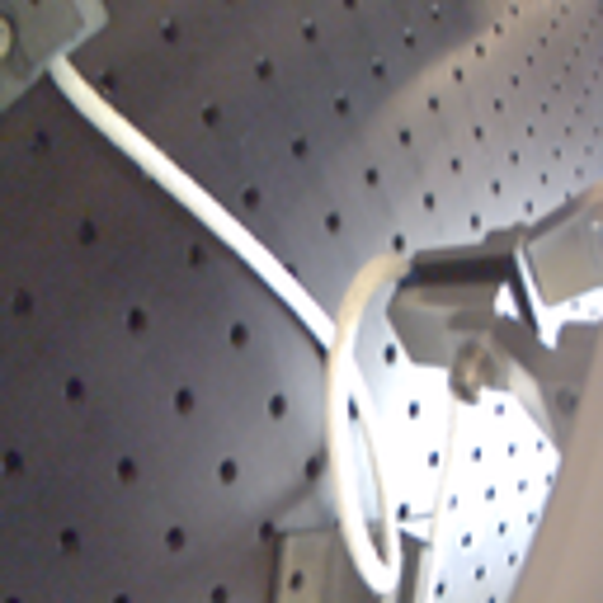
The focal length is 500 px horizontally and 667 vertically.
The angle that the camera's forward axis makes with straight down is 34°.
